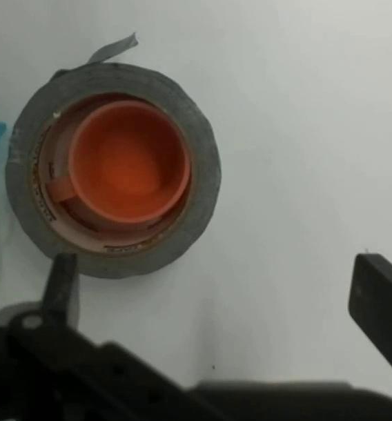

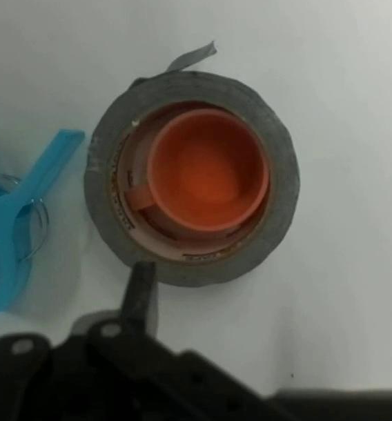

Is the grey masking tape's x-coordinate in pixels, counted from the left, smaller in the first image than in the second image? yes
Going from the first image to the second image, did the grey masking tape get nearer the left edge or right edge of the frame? right edge
